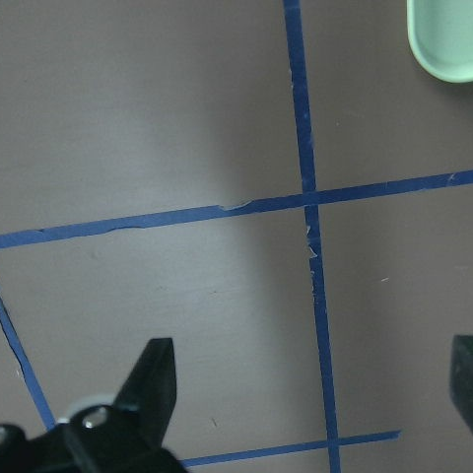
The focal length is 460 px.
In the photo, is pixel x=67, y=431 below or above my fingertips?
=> Pixel x=67, y=431 appears below the fingertips in the photo.
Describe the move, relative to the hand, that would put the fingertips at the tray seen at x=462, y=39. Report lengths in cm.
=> Should be 9.9 cm to the right, 13.1 cm up and 16.0 cm forward.
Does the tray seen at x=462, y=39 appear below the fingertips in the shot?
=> No.
